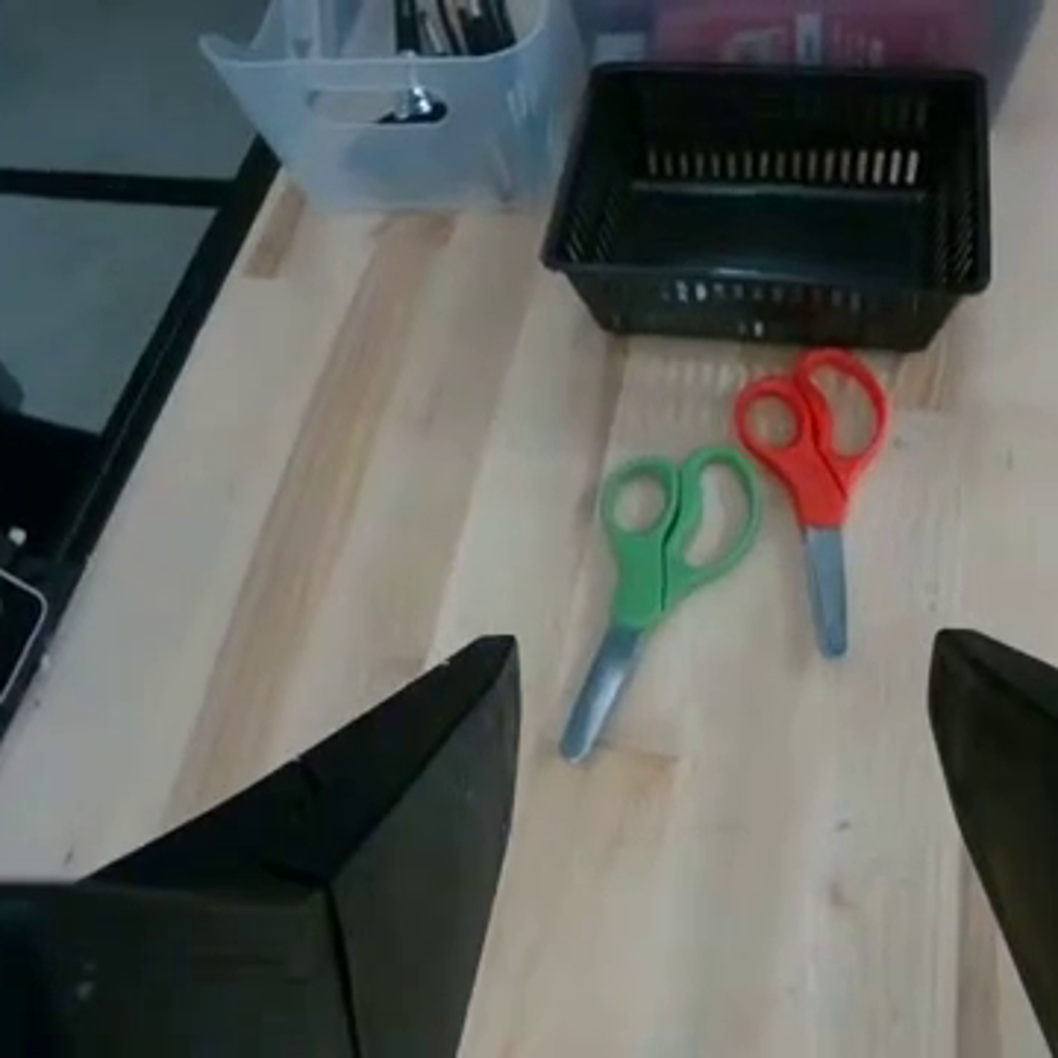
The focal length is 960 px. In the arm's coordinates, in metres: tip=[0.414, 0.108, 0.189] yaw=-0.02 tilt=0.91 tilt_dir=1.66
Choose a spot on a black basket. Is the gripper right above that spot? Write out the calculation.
Black basket: at (771, 163)
Spot straight below the gripper: (787, 931)
Error right in the picture: about 0.014 m
Error up in the picture: about 0.302 m
Picture right, in the arm's axes = (cos(yaw), sin(yaw)) = (cos(-0.02), sin(-0.02)) = (1.000, -0.020)
Picture up, in the arm's axes = (-sin(yaw), cos(yaw)) = (0.020, 1.000)
Move = error right * picture right + error up * picture up = 0.014 * (1.000, -0.020) + 0.302 * (0.020, 1.000) = (0.020, 0.302) m
Goal = tip + move = (0.414, 0.108) + (0.020, 0.302) = (0.434, 0.410) m
Length of the move = sqrt(0.020^2 + 0.302^2) = 0.303 m
Lined up (within 0.02 m)? 0.303 >= 0.02, so no
